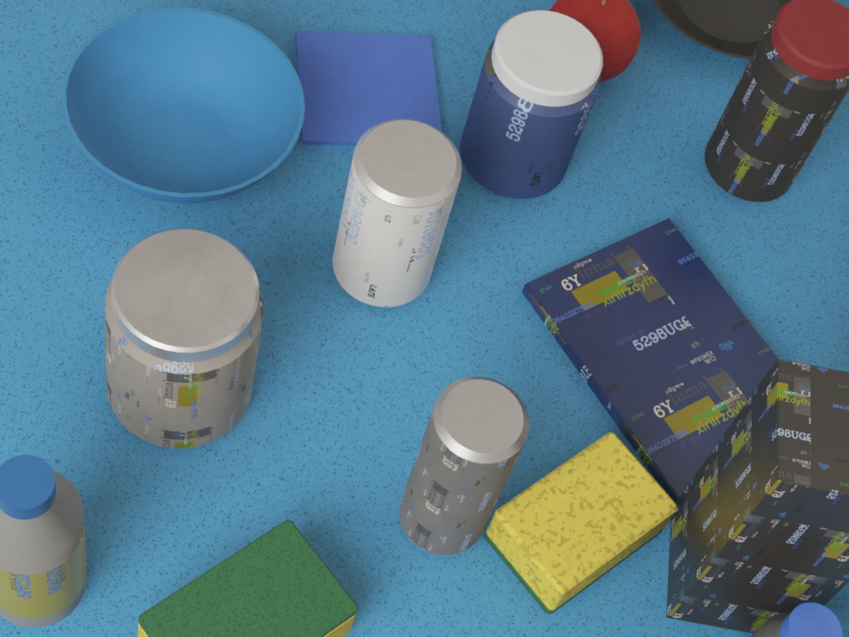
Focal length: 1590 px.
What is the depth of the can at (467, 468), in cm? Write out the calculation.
True size ~ 5.1 cm
Opposite edges: (420, 446), (504, 485)
Size in pixels = sqrt((504 - 420)**2 + (485 - 446)**2) = 93 px
Distance = focal length * true size / size in pixels = 1590 * 5.1 / 93 = 87.2 cm
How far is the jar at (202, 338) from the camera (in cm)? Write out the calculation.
True size ~ 8.6 cm
Opposite edges: (105, 338), (259, 338)
Size in pixels = 259 - 105 = 154 px
Distance = focal length * true size / size in pixels = 1590 * 8.6 / 154 = 88.8 cm
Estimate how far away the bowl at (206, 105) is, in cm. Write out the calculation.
True size ~ 15.7 cm
Opposite edges: (61, 105), (304, 105)
Size in pixels = 304 - 61 = 243 px
Distance = focal length * true size / size in pixels = 1590 * 15.7 / 243 = 102.7 cm
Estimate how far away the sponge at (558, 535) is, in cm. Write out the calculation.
True size ~ 10.3 cm
Opposite edges: (511, 571), (646, 470)
Size in pixels = sqrt((646 - 511)**2 + (571 - 470)**2) = 169 px
Distance = focal length * true size / size in pixels = 1590 * 10.3 / 169 = 96.9 cm
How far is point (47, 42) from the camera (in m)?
1.110
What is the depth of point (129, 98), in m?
1.085
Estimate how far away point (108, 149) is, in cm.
105.7
